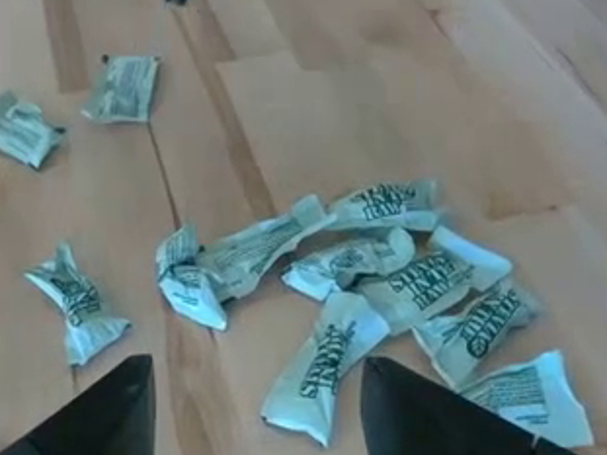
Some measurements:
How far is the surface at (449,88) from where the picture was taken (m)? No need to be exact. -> It's roughly 0.35 m from the lens.
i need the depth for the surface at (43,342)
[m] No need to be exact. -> About 0.23 m from the camera.
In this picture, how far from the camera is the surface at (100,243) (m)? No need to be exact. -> About 0.27 m.
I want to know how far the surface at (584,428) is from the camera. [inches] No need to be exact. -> Roughly 9 in from the viewpoint.
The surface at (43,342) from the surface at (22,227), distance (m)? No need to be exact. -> They're about 0.06 m apart.
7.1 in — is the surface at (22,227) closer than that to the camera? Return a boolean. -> False
